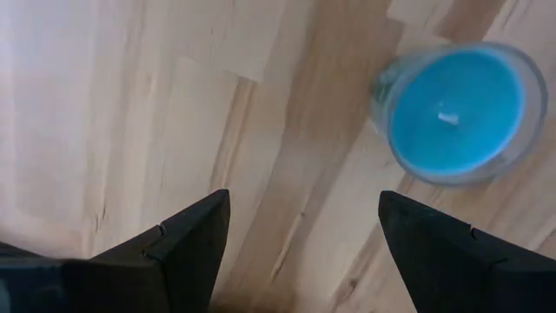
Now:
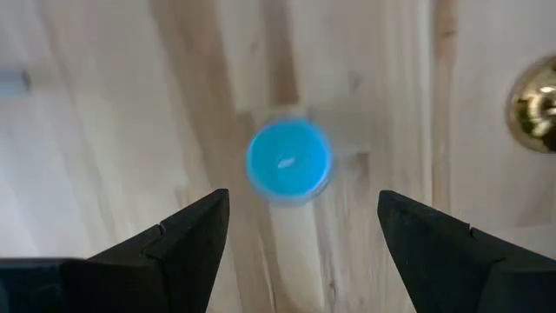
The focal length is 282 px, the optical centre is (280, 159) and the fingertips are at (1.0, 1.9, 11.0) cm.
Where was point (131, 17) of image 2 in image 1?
out of view
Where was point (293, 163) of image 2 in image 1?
[457, 122]
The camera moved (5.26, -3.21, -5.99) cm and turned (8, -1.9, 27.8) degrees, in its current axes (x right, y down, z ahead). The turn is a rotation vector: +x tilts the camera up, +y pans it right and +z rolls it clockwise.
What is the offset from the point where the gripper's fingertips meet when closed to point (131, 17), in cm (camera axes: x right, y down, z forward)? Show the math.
Same point in image 1: out of view, so can't triangulate
Depth by eye ≈ 18.5 cm
Right of the camera ≈ -9.9 cm
Down from the camera ≈ -9.4 cm
From the fingertips = (right, down, depth) - fingertips = (-9.9, -9.4, 18.5) - (1.0, 1.9, 11.0) = (-10.9, -11.3, 7.5) cm
Between the fingers? no
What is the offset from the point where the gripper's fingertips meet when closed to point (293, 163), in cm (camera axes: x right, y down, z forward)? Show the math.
Same point in image 1: (457, 122)
Lens distortion: small
Without the rotation = (457, 122) rotated by (-8, 1.9, -27.8) degrees = (436, 80)
Parallax in x = 436 - 293 = 143 px
Pixels from centre = 436 - 280 = 156 px
Depth = (focal length × move right - pixels from centre × move ahead) / parallax = (282 × 5.26 - 156 × (-5.99)) / 143 = (1483.32 - (-934.44)) / 143 = 2417.76 / 143 = 16.9 cm
Right of the camera = (x - centre x) × depth / focal length = (293 - 280) × 16.9 / 282 = 0.8 cm
Down from the camera = (y - centre y) × depth / focal length = (163 - 159) × 16.9 / 282 = 0.2 cm
From the fingertips = (right, down, depth) - fingertips = (0.8, 0.2, 16.9) - (1.0, 1.9, 11.0) = (-0.2, -1.7, 5.9) cm
Between the fingers? no
